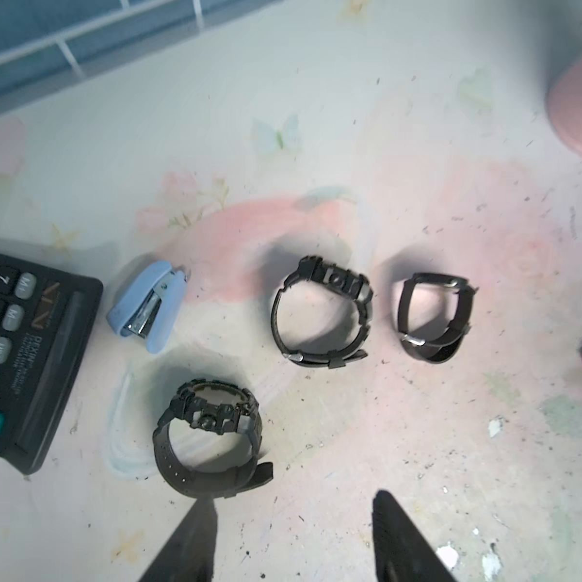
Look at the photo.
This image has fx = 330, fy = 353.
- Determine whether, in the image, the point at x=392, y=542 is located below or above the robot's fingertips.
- Below.
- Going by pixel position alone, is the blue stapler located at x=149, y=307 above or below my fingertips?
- Above.
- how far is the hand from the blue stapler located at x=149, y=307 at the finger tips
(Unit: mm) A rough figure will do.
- 181 mm.
